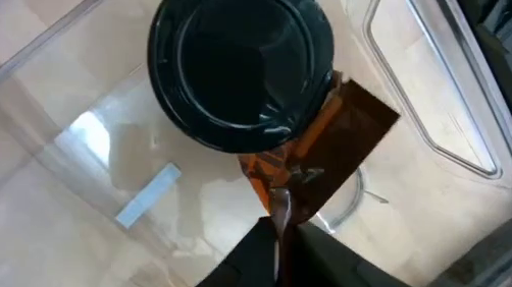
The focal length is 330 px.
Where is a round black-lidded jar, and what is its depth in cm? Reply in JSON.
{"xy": [242, 49], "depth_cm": 7.9}
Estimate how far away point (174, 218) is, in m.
0.194
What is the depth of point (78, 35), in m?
0.164
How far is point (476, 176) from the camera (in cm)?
22.7
